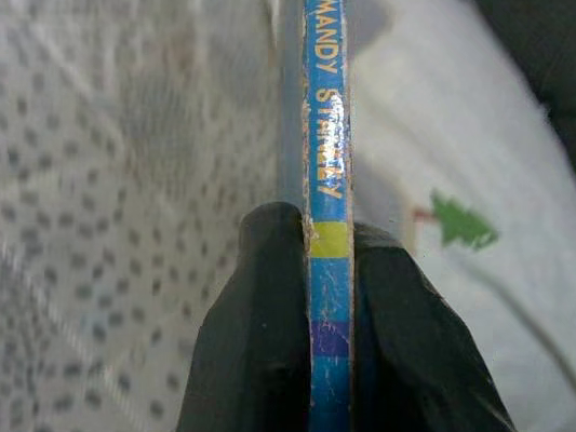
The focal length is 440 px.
How far back from the lens is the spot at (96, 282) in centimeters? Just the number. 22.8
How far back from the lens is the spot at (150, 174) in centimeters? Just the number. 28.5
How far back from the lens is the spot at (362, 292) in centimeters? Just the number. 6.8
How far back from the lens is the spot at (420, 127) in centimeters? Just the number. 32.2
How far back from the lens is the spot at (5, 201) in centimeters? Just the number. 21.5
How far back from the lens is the spot at (334, 291) in centimeters? Just the number. 6.8
